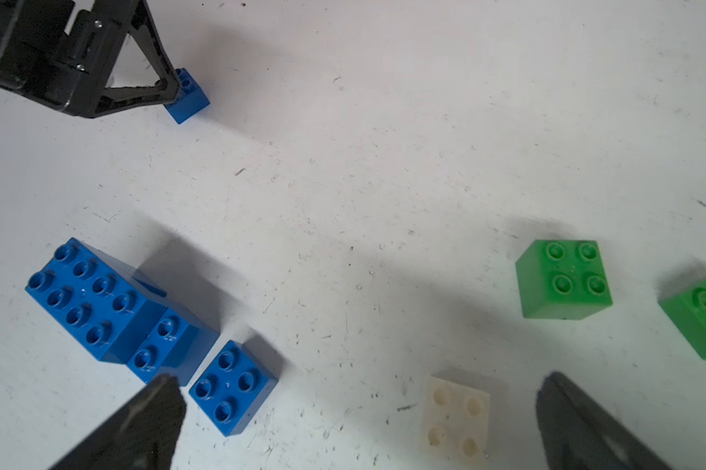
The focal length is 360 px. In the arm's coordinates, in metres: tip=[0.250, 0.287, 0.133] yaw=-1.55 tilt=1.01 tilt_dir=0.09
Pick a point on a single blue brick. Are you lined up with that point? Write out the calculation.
Single blue brick: pixel (231, 386)
Spot straight below the gripper: (387, 406)
Gap right in the picture ≈ -0.082 m
Gap up in the picture ≈ 0.009 m
Picture right, in the arm's axes = (cos(yaw), sin(yaw)) = (cos(-1.55), sin(-1.55)) = (0.021, -1.000)
Picture up, in the arm's axes = (-sin(yaw), cos(yaw)) = (1.000, 0.021)
Move = gap right × picture right + gap up × picture up = -0.082 × (0.021, -1.000) + 0.009 × (1.000, 0.021) = (0.007, 0.082) m
New position = tip + move = (0.250, 0.287) + (0.007, 0.082) = (0.257, 0.369) m
Distance to move = √(0.007² + 0.082²) = 0.082 m
Lined up (within 0.02 m)? 0.082 ≥ 0.02, so no
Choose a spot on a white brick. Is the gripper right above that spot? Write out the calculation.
White brick: pixel (455, 417)
Spot straight below the gripper: (387, 406)
Gap right in the picture ≈ 0.034 m
Gap up in the picture ≈ -0.005 m
Picture right, in the arm's axes = (cos(yaw), sin(yaw)) = (cos(-1.55), sin(-1.55)) = (0.021, -1.000)
Picture up, in the arm's axes = (-sin(yaw), cos(yaw)) = (1.000, 0.021)
Move = gap right × picture right + gap up × picture up = 0.034 × (0.021, -1.000) + (-0.005) × (1.000, 0.021) = (-0.004, -0.034) m
New position = tip + move = (0.250, 0.287) + (-0.004, -0.034) = (0.246, 0.253) m
Distance to move = √((-0.004)² + (-0.034)²) = 0.034 m
Lined up (within 0.02 m)? 0.034 ≥ 0.02, so no
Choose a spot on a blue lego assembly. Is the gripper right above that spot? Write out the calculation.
Blue lego assembly: pixel (97, 296)
Spot straight below the gripper: (387, 406)
Gap right in the picture ≈ -0.142 m
Gap up in the picture ≈ 0.044 m
Picture right, in the arm's axes = (cos(yaw), sin(yaw)) = (cos(-1.55), sin(-1.55)) = (0.021, -1.000)
Picture up, in the arm's axes = (-sin(yaw), cos(yaw)) = (1.000, 0.021)
Move = gap right × picture right + gap up × picture up = -0.142 × (0.021, -1.000) + 0.044 × (1.000, 0.021) = (0.041, 0.143) m
New position = tip + move = (0.250, 0.287) + (0.041, 0.143) = (0.291, 0.430) m
Distance to move = √(0.041² + 0.143²) = 0.149 m
Lined up (within 0.02 m)? 0.149 ≥ 0.02, so no
